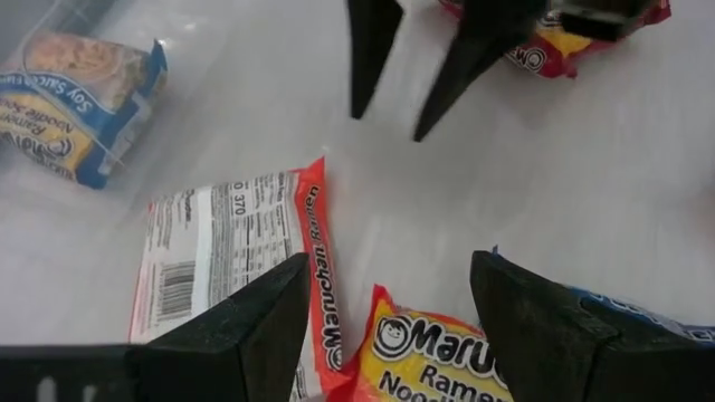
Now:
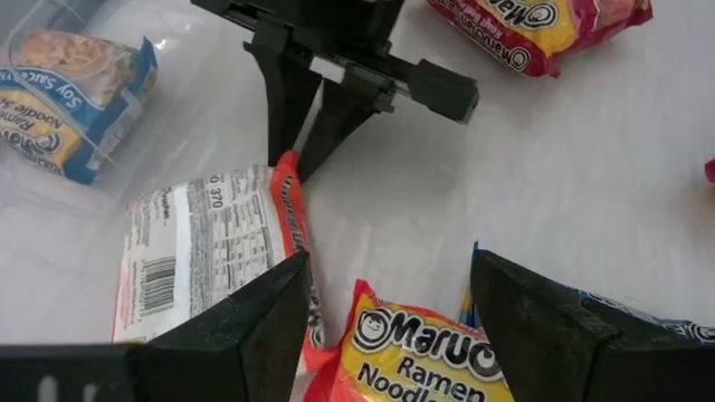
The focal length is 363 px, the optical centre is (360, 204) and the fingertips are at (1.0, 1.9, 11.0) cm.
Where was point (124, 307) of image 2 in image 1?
[141, 311]
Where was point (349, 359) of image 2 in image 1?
[369, 366]
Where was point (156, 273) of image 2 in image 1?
[176, 277]
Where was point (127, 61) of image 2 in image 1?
[138, 65]
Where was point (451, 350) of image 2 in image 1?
[476, 358]
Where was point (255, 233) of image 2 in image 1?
[277, 245]
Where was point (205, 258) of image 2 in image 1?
[224, 265]
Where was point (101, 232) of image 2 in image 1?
[115, 236]
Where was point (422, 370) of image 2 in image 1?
[446, 379]
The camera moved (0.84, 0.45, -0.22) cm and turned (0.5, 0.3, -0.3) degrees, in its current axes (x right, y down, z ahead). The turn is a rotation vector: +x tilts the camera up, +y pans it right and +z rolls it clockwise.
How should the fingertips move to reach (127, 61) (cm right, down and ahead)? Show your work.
Same point in image 1: (138, 65)
Lens distortion: small
Corrected for the turn = (138, 65) rotated by (-0.5, -0.3, 0.3) degrees = (137, 67)
Disparity in x = 137 - 127 = 10 px
Pixels from centre = 137 - 360 = -223 px
Depth = (focal length · move right - pixels from centre · move ahead) / disparity = (363 · 0.84 - (-223) · (-0.22)) / 10 = (304.92 - 49.06) / 10 = 255.86 / 10 = 25.6 cm
Right of the camera ≈ -16.6 cm
Down from the camera ≈ -10.2 cm
Offset = (right, down, depth) - fingertips = (-16.6, -10.2, 25.6) - (1.0, 1.9, 11.0) = (-17.6, -12.1, 14.6) cm
Is that point where the fingertips would close? no
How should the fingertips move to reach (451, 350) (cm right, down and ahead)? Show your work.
Same point in image 1: (476, 358)
Lens distortion: small
Corrected for the turn = (476, 358) rotated by (-0.5, -0.3, 0.3) degrees = (474, 362)
Disparity in x = 474 - 451 = 23 px
Pixels from centre = 474 - 360 = 114 px
Depth = (focal length · move right - pixels from centre · move ahead) / disparity = (363 · 0.84 - 114 · (-0.22)) / 23 = (304.92 - (-25.08)) / 23 = 330 / 23 = 14.3 cm
Right of the camera = (x - centre x) · depth / focal length = (451 - 360) · 14.3 / 363 = 3.6 cm
Down from the camera = (y - centre y) · depth / focal length = (350 - 204) · 14.3 / 363 = 5.8 cm
Offset = (right, down, depth) - fingertips = (3.6, 5.8, 14.3) - (1.0, 1.9, 11.0) = (2.6, 3.9, 3.3) cm
Is that point where the fingertips would close? no
